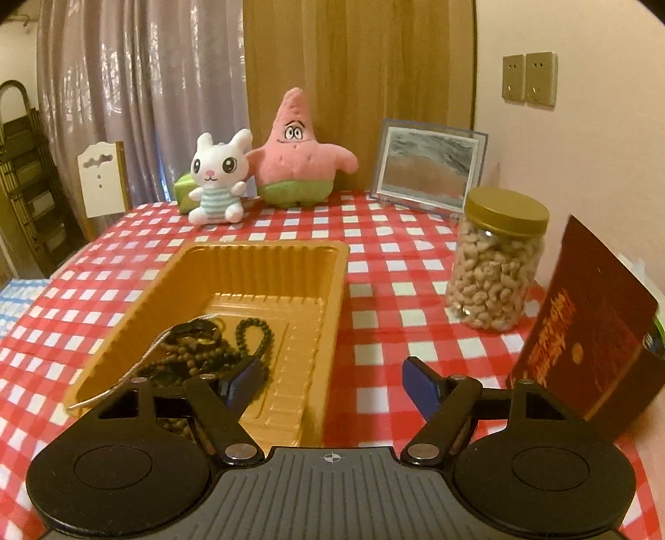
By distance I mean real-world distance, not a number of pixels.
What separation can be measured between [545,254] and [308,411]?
15.65 inches

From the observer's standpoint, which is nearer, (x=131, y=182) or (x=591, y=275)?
(x=591, y=275)

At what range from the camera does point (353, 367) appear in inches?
11.26

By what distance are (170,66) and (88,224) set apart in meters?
1.00

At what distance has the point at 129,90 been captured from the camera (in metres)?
1.15

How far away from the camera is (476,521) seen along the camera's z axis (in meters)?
0.04

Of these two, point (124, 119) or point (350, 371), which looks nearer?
point (350, 371)

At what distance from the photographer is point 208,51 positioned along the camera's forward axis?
1.11 meters

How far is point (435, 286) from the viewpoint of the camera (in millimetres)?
384

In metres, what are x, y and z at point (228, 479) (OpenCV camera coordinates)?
(-0.019, 0.035, 0.047)

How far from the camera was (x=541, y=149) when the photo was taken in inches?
13.84

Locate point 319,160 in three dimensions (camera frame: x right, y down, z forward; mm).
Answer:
(-24, -241, 557)

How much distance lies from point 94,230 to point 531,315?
204.7 cm

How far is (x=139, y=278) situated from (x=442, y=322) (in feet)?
1.45

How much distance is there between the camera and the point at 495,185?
20.68 inches

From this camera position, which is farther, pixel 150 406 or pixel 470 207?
pixel 470 207

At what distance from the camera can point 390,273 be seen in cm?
41.2

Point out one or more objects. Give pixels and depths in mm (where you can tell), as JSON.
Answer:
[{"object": "dark red box", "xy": [589, 353], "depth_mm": 130}, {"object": "chain", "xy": [137, 374]}, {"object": "beads", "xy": [195, 353], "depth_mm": 257}, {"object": "tray", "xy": [207, 258], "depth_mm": 369}]
